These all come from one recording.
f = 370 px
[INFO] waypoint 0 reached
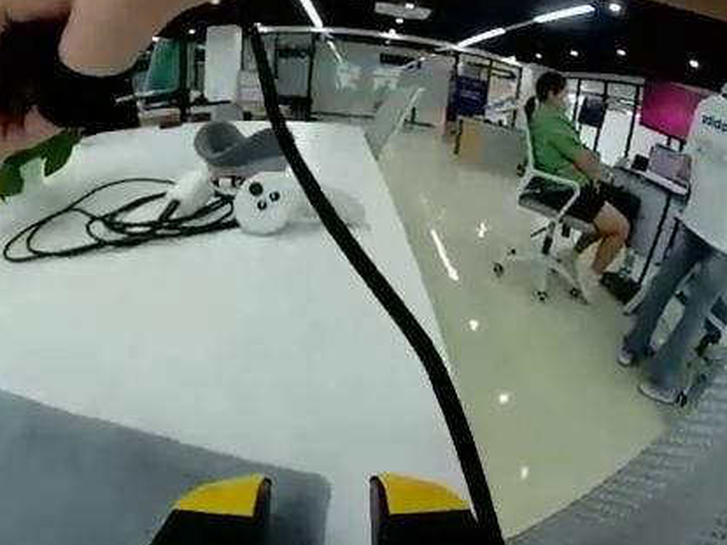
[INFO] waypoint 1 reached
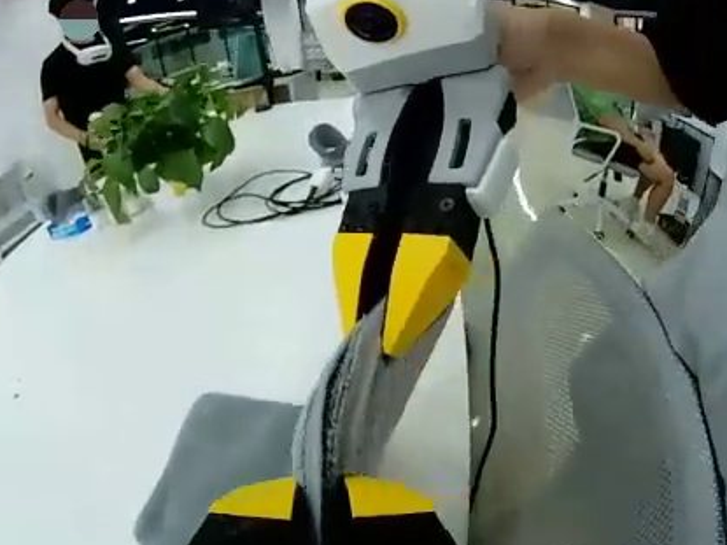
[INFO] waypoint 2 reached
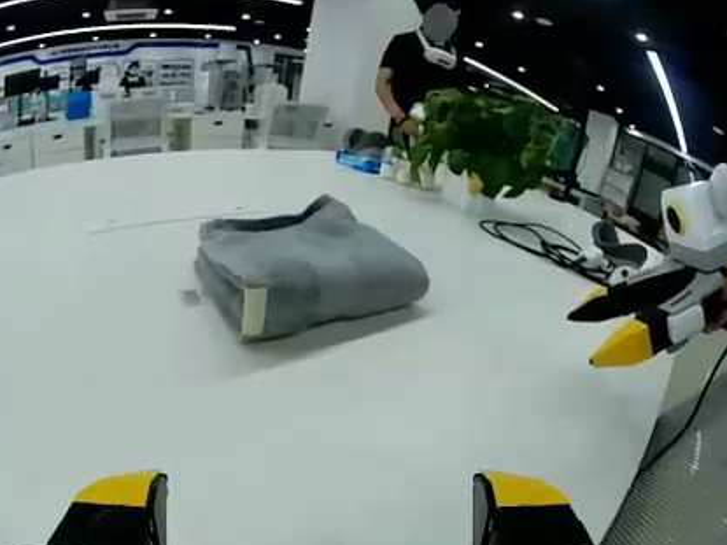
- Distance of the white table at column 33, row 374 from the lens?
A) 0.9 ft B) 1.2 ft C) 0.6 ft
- C) 0.6 ft
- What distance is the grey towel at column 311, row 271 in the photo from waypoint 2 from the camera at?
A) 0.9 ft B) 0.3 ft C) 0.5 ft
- A) 0.9 ft
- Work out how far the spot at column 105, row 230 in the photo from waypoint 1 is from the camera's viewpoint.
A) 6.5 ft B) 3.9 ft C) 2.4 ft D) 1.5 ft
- C) 2.4 ft
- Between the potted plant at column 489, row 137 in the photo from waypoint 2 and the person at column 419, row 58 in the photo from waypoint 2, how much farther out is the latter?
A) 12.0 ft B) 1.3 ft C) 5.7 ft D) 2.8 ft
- D) 2.8 ft
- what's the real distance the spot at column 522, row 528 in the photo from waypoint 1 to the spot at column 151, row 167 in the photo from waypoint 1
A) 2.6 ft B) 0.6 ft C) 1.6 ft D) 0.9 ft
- A) 2.6 ft
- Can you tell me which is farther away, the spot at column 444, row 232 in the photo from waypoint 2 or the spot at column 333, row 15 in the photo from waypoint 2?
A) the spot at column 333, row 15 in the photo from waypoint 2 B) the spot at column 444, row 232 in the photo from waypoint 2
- A) the spot at column 333, row 15 in the photo from waypoint 2
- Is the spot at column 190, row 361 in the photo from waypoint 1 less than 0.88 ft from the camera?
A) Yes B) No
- B) No
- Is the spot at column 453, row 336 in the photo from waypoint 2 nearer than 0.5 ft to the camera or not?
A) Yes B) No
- B) No
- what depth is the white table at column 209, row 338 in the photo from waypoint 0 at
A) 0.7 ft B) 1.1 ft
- A) 0.7 ft
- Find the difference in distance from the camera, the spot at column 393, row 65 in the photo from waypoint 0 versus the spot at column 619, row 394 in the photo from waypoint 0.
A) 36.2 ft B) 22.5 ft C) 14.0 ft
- C) 14.0 ft
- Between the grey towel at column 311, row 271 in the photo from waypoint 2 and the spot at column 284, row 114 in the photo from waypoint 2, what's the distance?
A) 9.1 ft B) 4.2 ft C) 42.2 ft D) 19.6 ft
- A) 9.1 ft
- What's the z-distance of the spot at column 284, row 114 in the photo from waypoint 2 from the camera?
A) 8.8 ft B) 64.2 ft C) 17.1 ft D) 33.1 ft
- A) 8.8 ft
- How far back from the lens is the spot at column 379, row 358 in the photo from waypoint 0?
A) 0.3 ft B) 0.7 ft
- B) 0.7 ft
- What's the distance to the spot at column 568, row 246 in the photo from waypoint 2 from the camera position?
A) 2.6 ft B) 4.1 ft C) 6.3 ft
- A) 2.6 ft
